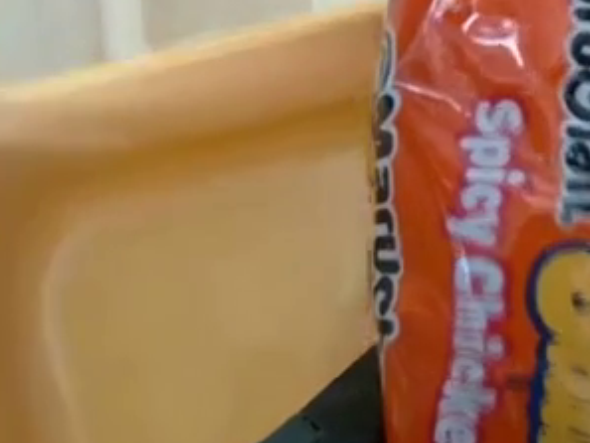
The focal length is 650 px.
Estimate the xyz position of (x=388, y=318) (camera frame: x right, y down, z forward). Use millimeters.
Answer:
(10, 11, 70)

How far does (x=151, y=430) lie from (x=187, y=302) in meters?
0.032

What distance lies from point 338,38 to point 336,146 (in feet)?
0.101

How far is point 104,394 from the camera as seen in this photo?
17.0cm

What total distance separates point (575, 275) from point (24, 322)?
0.149 meters

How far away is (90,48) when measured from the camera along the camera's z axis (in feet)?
0.613

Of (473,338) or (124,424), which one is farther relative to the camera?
(124,424)

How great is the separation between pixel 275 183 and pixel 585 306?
0.379ft

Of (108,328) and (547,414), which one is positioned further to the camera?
(108,328)

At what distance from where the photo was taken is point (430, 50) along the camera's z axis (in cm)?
7.0

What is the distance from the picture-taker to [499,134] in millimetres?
65

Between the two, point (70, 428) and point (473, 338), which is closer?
point (473, 338)

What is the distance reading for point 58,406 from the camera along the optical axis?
0.171 meters

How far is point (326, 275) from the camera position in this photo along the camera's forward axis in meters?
0.164

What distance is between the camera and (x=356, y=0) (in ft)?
0.586

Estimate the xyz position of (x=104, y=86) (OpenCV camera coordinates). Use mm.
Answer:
(-42, -30, 158)

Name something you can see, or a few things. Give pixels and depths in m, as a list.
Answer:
- orange-red Maruchan noodle packet (529, 259): 0.063 m

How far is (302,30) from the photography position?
144 mm
